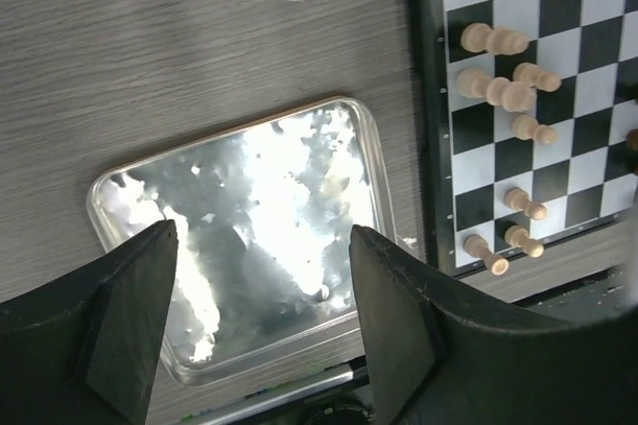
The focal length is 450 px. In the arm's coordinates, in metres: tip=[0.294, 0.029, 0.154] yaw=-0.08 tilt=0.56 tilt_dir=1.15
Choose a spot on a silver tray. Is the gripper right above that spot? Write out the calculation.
Silver tray: at (100, 197)
Going straight down, the gripper lands at: (216, 128)
Error right in the picture ~ -0.073 m
Error up in the picture ~ -0.040 m
Picture right, in the arm's axes = (cos(yaw), sin(yaw)) = (cos(-0.08), sin(-0.08)) = (0.997, -0.080)
Picture up, in the arm's axes = (-sin(yaw), cos(yaw)) = (0.080, 0.997)
Move = error right * picture right + error up * picture up = -0.073 * (0.997, -0.080) + (-0.040) * (0.080, 0.997) = (-0.076, -0.034) m
New position = tip + move = (0.294, 0.029) + (-0.076, -0.034) = (0.218, -0.005) m
Distance to move = sqrt((-0.076)**2 + (-0.034)**2) = 0.083 m
Lined up (within 0.02 m)? 0.083 >= 0.02, so no
